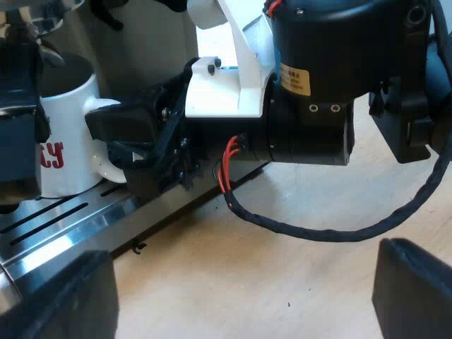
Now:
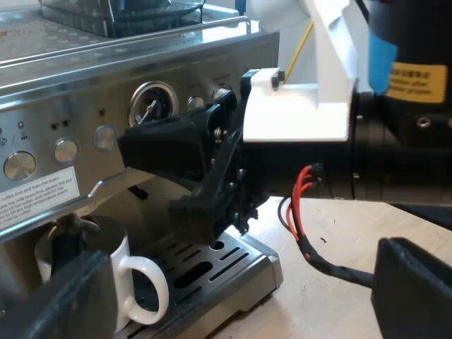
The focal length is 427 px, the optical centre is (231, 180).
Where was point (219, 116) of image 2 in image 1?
moved
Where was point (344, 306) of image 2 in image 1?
[340, 184]
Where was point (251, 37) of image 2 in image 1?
out of view
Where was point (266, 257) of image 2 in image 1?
hidden
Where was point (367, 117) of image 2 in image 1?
moved
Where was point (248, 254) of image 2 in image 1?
hidden
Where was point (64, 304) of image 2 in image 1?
on the gripper
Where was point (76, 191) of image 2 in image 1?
out of view
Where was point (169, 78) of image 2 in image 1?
out of view
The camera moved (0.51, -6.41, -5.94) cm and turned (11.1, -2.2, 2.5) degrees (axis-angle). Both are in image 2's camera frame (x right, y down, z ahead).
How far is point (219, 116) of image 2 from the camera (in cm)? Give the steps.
In image 1: it moved, so can't triangulate
Depth by eye ≈ 23.9 cm
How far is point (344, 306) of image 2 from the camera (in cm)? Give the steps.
In image 1: (340, 184)
Lens distortion: small
Without the rotation = (340, 184) rotated by (-11.1, 2.2, -2.5) degrees = (362, 263)
Disparity in y = 263 - 306 = -43 px
Pixels from centre = 263 - 180 = 83 px
Depth = (focal length * move down - pixels from centre * move ahead) / disparity = (427 * (-6.41) - 83 * (-5.94)) / (-43) = (-2737.07 - (-493.02)) / (-43) = -2244.05 / (-43) = 52.2 cm
